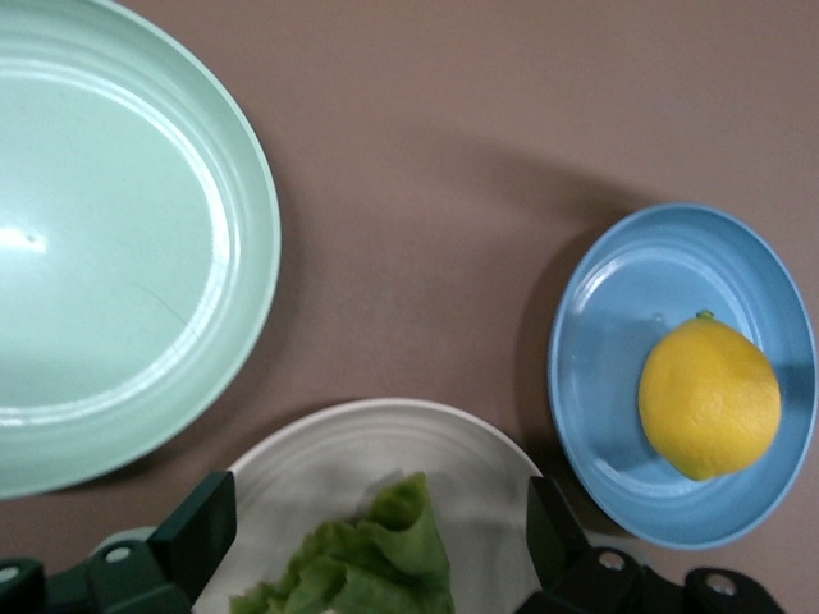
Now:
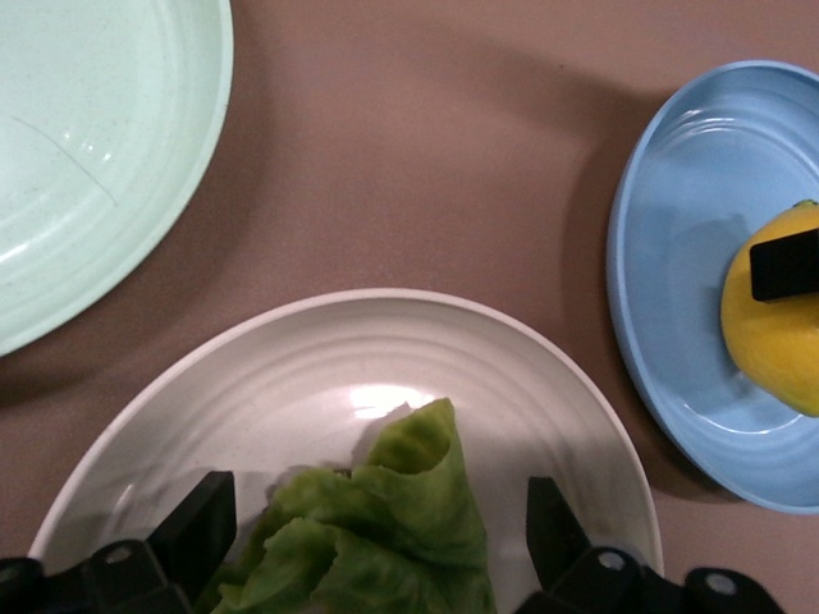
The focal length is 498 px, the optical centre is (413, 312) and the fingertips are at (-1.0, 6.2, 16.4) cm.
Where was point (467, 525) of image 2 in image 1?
[435, 561]
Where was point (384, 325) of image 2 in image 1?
[381, 417]
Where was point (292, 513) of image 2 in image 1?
[316, 551]
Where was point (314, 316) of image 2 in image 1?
[332, 418]
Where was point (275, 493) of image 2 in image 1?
[305, 537]
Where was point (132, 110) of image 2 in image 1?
[208, 271]
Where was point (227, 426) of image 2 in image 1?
[271, 488]
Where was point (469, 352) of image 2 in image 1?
[442, 433]
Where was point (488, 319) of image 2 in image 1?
[454, 416]
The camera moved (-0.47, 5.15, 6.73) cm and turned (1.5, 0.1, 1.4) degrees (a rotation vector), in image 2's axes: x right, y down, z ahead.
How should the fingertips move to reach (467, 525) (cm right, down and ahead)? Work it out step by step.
In image 1: (435, 561)
Lens distortion: small
With the camera's turn undone = (435, 561) rotated by (-1.5, -0.1, -1.4) degrees = (441, 577)
Shift in y = 577 - 525 = 52 px
Pixels from centre = 577 - 312 = 265 px
Depth = (focal length * move down - pixels from centre * move ahead) / shift = (498 * 5.15 - 265 * 6.73) / 52 = (2564.7 - 1783.45) / 52 = 781.25 / 52 = 15.0 cm
Right of the camera = (x - centre x) * depth / focal length = (467 - 413) * 15.0 / 498 = 1.6 cm
Down from the camera = (y - centre y) * depth / focal length = (525 - 312) * 15.0 / 498 = 6.4 cm
From the fingertips = (right, down, depth) - fingertips = (1.6, 6.4, 15.0) - (-1.0, 6.2, 16.4) = (2.6, 0.2, -1.4) cm
Is that point where the fingertips would close? maybe
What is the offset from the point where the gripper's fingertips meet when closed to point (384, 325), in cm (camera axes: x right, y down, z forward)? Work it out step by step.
In image 1: (381, 417)
Lens distortion: small
With the camera's turn undone = (381, 417) rotated by (-1.5, -0.1, -1.4) degrees = (383, 431)
Shift in y = 431 - 325 = 106 px
Pixels from centre = 431 - 312 = 119 px
Depth = (focal length * move down - pixels from centre * move ahead) / shift = (498 * 5.15 - 119 * 6.73) / 106 = (2564.7 - 800.87) / 106 = 1763.83 / 106 = 16.6 cm
Right of the camera = (x - centre x) * depth / focal length = (384 - 413) * 16.6 / 498 = -1.0 cm
Down from the camera = (y - centre y) * depth / focal length = (325 - 312) * 16.6 / 498 = 0.4 cm
From the fingertips = (right, down, depth) - fingertips = (-1.0, 0.4, 16.6) - (-1.0, 6.2, 16.4) = (0.0, -5.8, 0.2) cm
Is that point where the fingertips would close? no
